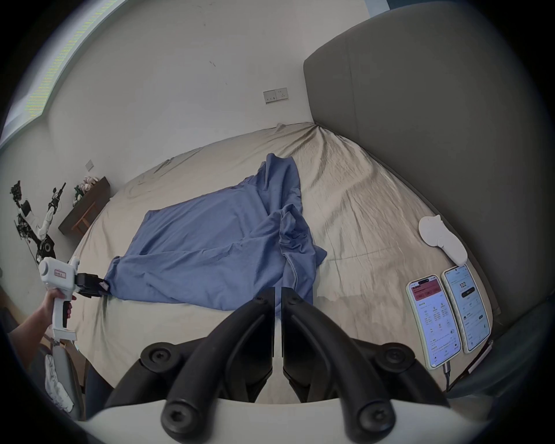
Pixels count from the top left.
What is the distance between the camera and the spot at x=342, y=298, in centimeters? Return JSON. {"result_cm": 21.6}
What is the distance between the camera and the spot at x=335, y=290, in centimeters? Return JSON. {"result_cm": 22.8}
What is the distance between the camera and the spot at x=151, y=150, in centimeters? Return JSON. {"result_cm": 112.7}
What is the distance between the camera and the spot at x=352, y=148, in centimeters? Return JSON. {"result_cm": 58.2}
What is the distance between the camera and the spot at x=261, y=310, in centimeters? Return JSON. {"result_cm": 8.0}
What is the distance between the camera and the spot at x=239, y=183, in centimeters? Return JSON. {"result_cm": 52.1}
